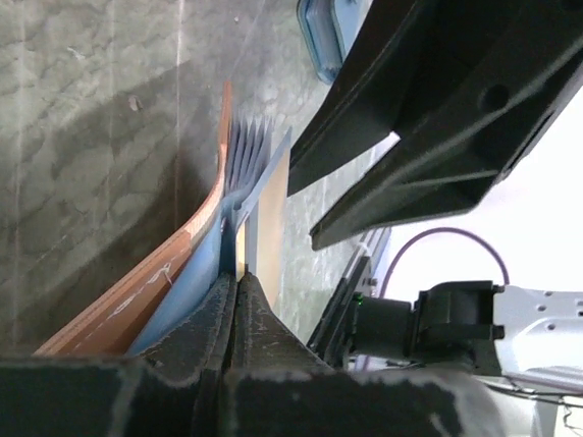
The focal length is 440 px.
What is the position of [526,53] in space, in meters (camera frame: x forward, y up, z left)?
(0.140, 0.050, -0.072)

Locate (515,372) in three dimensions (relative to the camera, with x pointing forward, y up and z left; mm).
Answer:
(398, -136, -197)

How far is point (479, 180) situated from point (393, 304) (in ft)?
0.951

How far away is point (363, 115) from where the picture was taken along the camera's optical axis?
0.184 meters

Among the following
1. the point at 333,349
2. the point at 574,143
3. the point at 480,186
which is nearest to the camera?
the point at 480,186

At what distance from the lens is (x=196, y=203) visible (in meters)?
0.206

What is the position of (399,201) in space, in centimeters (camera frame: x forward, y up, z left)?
(18.3, 0.7, -4.3)

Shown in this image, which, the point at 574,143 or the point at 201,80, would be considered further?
the point at 574,143

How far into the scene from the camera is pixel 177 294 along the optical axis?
0.341 ft

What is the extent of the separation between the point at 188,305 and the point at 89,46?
0.095m

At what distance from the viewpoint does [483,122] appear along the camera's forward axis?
0.493 feet

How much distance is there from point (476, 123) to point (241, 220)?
0.084 meters

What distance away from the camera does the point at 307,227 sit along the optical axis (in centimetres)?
35.5

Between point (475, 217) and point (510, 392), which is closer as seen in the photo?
point (475, 217)

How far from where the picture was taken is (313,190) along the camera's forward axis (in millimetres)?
365

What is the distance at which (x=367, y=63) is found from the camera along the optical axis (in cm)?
16.9

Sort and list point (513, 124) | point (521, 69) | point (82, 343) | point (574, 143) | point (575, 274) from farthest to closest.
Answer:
1. point (575, 274)
2. point (574, 143)
3. point (513, 124)
4. point (521, 69)
5. point (82, 343)

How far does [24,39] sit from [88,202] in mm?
52

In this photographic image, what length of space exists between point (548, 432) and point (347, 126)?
2.689ft

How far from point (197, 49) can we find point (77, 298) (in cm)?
12.3

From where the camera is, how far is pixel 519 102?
147mm

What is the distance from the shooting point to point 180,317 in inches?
4.14

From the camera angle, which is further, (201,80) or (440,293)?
(440,293)
